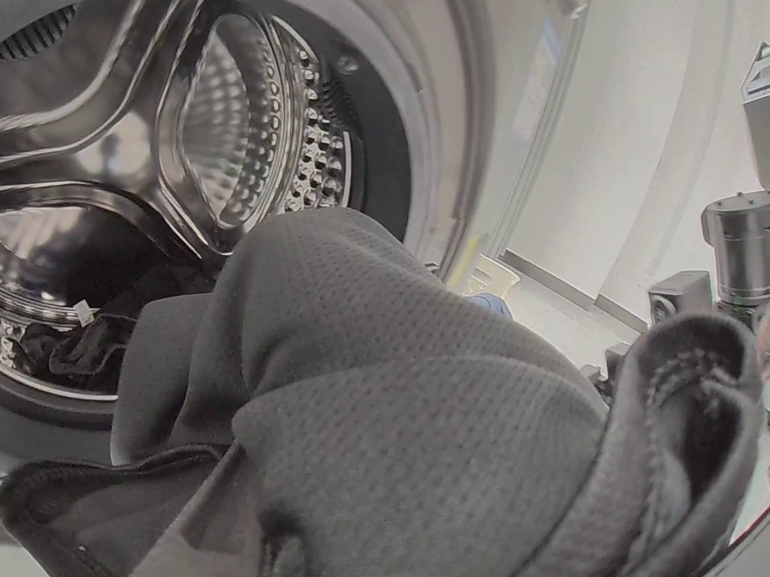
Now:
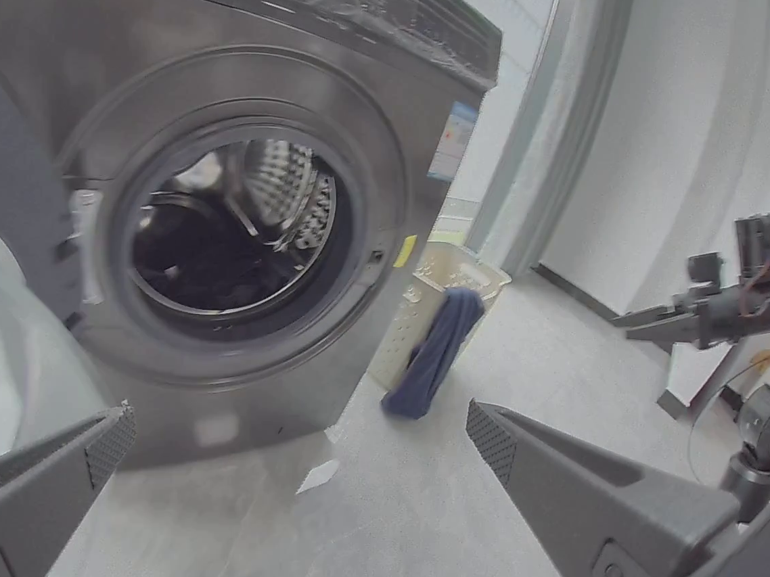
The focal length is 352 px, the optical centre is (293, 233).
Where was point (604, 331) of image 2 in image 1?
[577, 315]
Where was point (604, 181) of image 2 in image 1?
[570, 164]
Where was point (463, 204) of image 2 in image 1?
hidden
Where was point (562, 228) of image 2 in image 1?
[528, 213]
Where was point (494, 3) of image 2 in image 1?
out of view
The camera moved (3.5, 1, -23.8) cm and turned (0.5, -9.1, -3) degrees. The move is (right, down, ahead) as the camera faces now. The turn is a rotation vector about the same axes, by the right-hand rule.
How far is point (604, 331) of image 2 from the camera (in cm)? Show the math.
Same point in image 1: (577, 315)
Lens distortion: too large to triangulate
Depth ≈ 161.1 cm
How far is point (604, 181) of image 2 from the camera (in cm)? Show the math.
Same point in image 1: (570, 164)
Lens distortion: too large to triangulate
Depth ≈ 175.4 cm
